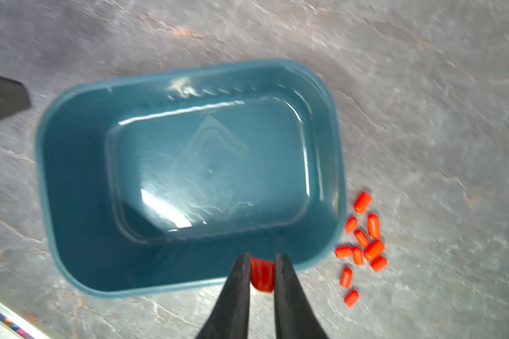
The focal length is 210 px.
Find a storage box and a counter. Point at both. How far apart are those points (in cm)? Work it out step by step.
Storage box: at (93, 179), depth ≈ 20.4 cm
Counter: at (441, 100), depth ≈ 23.8 cm
Offset across the image ≈ 38.6 cm
Depth offset = 23.8 - 20.4 = 3.4 cm
Straight-line distance = sqrt(offset across the image^2 + depth offset^2) = sqrt(38.6^2 + 3.4^2) = 38.7 cm
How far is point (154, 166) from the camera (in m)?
0.227
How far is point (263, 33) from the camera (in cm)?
22.9
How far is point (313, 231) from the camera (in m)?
0.201
